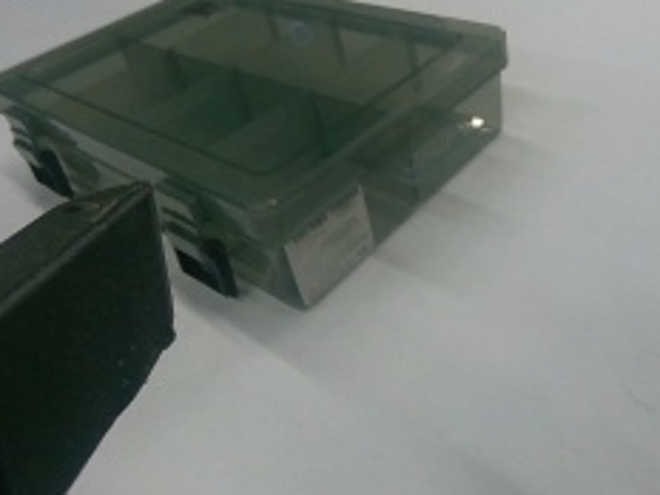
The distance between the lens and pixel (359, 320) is 8.0 inches.
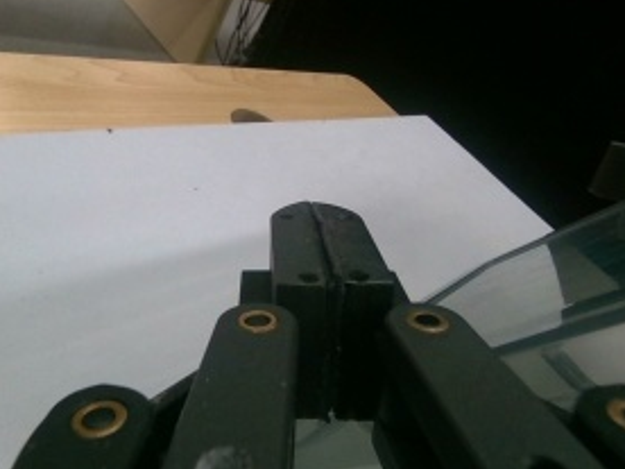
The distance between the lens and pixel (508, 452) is 2.0 inches.
